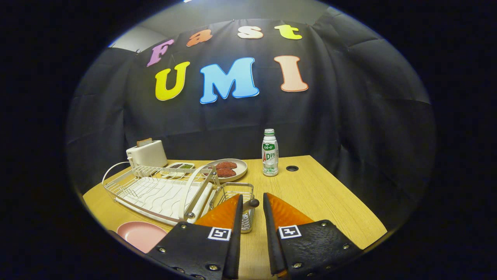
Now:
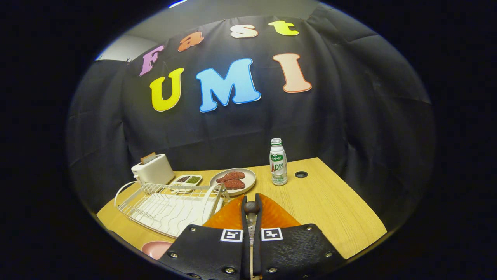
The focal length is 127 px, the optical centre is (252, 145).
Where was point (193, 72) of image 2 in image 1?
[198, 67]
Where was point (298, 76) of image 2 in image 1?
[296, 77]
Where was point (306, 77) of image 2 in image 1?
[304, 78]
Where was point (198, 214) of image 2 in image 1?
[183, 194]
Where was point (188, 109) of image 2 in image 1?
[188, 99]
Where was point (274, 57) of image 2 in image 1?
[275, 58]
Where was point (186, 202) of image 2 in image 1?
[174, 185]
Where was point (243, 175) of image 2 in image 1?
[235, 166]
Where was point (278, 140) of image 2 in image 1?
[272, 130]
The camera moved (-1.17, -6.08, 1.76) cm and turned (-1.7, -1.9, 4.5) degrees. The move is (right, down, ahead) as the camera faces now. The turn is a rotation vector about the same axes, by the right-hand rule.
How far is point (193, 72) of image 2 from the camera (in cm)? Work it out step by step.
In image 1: (198, 67)
Lens distortion: too large to triangulate
Depth ≈ 57.8 cm
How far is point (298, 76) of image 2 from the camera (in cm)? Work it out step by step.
In image 1: (296, 77)
Lens distortion: too large to triangulate
Depth ≈ 56.0 cm
